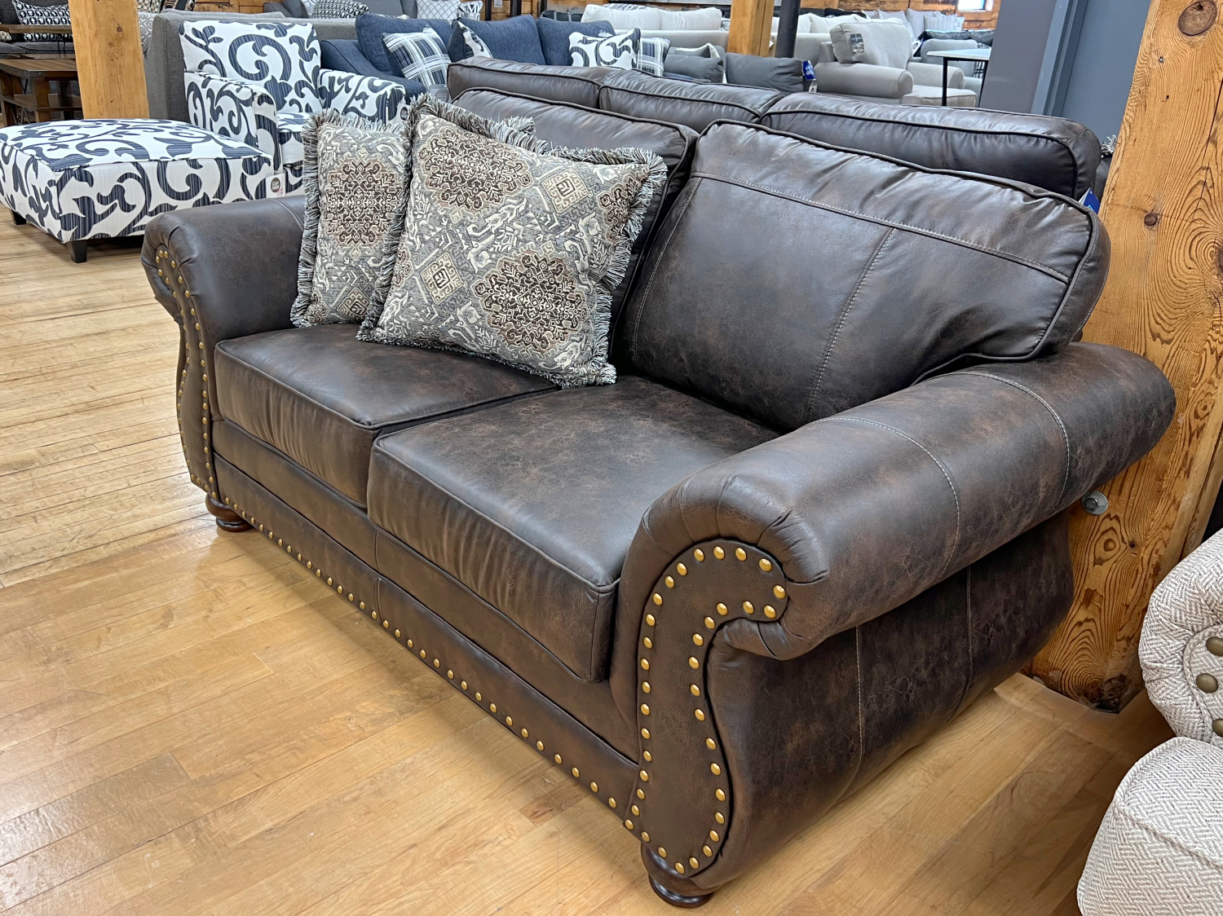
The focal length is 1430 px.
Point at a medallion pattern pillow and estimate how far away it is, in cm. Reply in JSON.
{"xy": [509, 244], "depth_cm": 239.3}
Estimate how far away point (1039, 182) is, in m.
2.170
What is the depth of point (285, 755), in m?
2.201
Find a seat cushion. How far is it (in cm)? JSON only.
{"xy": [549, 498], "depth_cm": 205.7}
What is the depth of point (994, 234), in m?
2.097
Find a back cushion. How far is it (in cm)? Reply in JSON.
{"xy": [848, 278], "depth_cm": 219.3}
